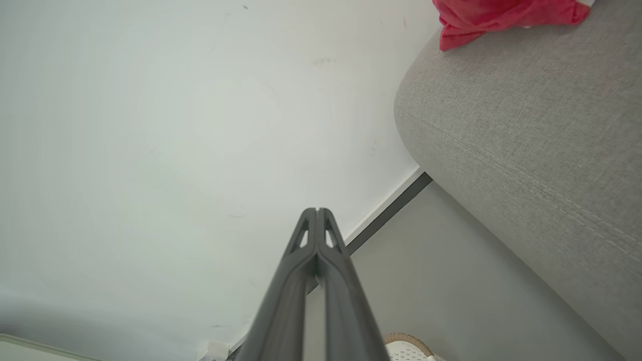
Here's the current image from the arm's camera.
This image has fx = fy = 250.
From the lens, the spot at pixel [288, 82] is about 49.7 cm away.
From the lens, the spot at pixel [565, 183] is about 15.6 cm away.
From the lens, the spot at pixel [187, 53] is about 44.8 cm away.
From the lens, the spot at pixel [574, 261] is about 16.0 cm away.
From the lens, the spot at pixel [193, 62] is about 45.8 cm away.
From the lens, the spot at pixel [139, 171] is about 55.2 cm away.
